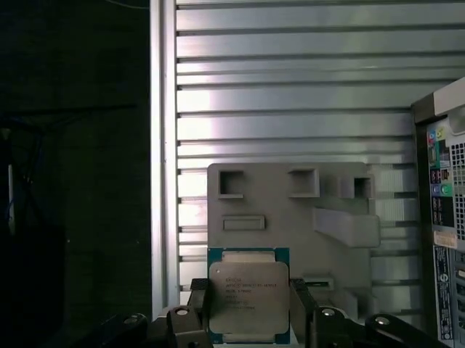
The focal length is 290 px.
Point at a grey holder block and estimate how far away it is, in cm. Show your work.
Location: (357, 231)
Opposite edges: (344, 244), (348, 213)
Span in the image = √((348 − 344)² + (244 − 213)²) = 31 px
Actual span ≈ 2.9 cm
Depth = focal length × actual span ÷ span in the image = 290 × 2.9 ÷ 31 = 27.1 cm
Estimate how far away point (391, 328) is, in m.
0.101
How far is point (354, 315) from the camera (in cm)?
34.8
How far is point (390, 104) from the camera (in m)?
0.402
